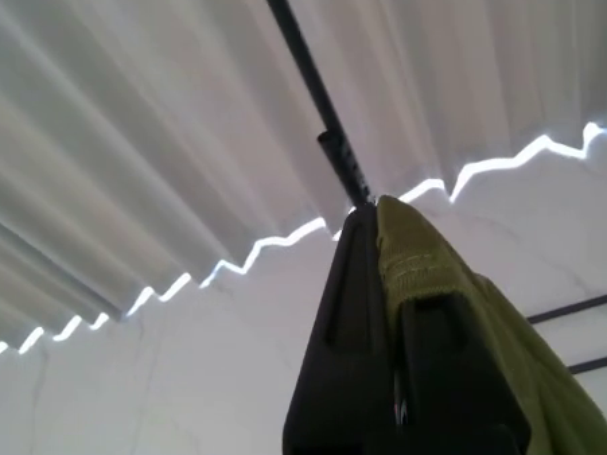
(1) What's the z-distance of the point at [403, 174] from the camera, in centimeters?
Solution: Roughly 143.4cm from the viewpoint.
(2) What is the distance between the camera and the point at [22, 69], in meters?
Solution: The camera is 1.173m from the point at [22, 69].
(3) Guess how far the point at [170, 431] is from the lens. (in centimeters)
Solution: It's 130.3cm away.
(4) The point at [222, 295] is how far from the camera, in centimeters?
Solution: The camera is 160.2cm from the point at [222, 295].
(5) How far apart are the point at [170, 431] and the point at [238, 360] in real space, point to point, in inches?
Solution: Approximately 10.8in.
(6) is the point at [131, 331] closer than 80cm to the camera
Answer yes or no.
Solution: no
